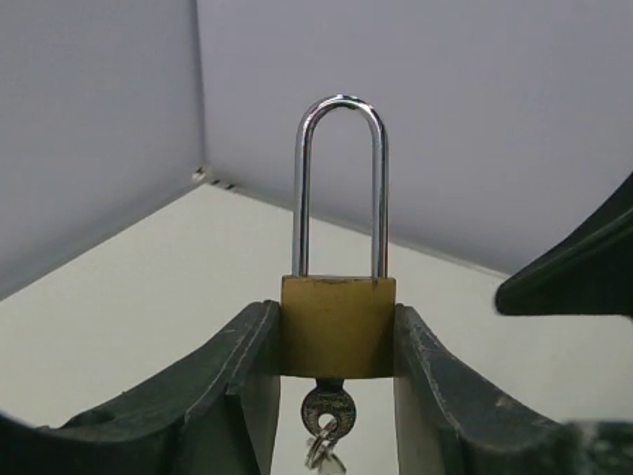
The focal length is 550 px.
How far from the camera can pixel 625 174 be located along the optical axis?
0.641 meters

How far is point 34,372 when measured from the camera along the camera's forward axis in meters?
0.531

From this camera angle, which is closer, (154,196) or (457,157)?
(457,157)

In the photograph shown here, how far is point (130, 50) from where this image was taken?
738 millimetres

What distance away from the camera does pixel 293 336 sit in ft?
0.466

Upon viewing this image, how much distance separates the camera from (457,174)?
751 millimetres

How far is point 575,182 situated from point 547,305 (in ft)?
1.646

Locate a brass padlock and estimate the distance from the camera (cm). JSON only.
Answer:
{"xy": [337, 327], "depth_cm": 14.0}

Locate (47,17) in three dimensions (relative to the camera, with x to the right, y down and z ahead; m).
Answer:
(-0.289, -0.236, 0.616)

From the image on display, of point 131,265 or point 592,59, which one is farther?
point 131,265

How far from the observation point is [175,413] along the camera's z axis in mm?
75

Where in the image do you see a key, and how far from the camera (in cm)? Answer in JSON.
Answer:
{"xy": [324, 412], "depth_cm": 14.5}

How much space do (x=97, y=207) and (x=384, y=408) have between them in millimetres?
477

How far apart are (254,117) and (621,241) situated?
72.1 centimetres

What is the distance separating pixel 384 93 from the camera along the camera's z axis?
0.751 m

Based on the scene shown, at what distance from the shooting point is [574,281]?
0.231m

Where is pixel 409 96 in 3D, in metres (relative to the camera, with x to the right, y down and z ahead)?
(0.125, -0.188, 0.734)

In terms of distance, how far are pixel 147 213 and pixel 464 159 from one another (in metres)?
0.454

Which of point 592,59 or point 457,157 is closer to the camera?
point 592,59
